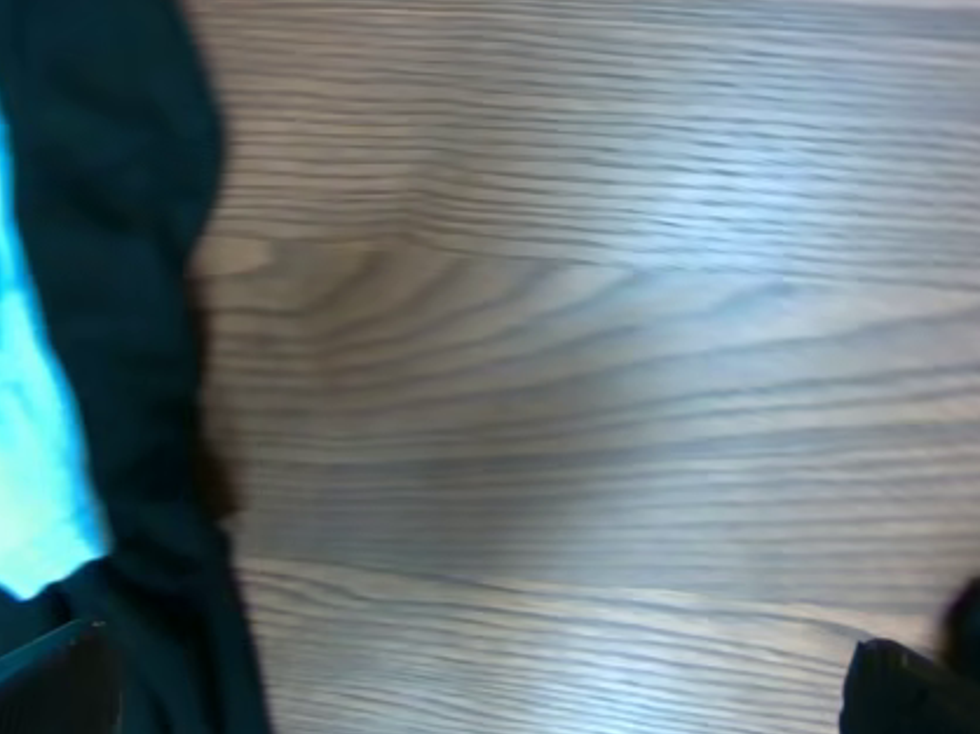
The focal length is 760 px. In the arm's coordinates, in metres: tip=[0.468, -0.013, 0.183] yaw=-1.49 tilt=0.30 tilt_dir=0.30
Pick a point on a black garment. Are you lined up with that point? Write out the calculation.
Black garment: pixel (104, 94)
Going straight down, the gripper lands at: (516, 409)
Gap right in the image ≈ -0.138 m
Gap up in the image ≈ 0.105 m
Image right, in the arm's axes = (cos(yaw), sin(yaw)) = (cos(-1.49), sin(-1.49)) = (0.081, -0.997)
Image up, in the arm's axes = (-sin(yaw), cos(yaw)) = (0.997, 0.081)
Move = gap right · image right + gap up · image up = -0.138 · (0.081, -0.997) + 0.105 · (0.997, 0.081) = (0.094, 0.146) m
Goal = tip + move = (0.468, -0.013) + (0.094, 0.146) = (0.562, 0.133) m
Length of the move = √(0.094² + 0.146²) = 0.174 m
Lined up (within 0.02 m)? 0.174 ≥ 0.02, so no
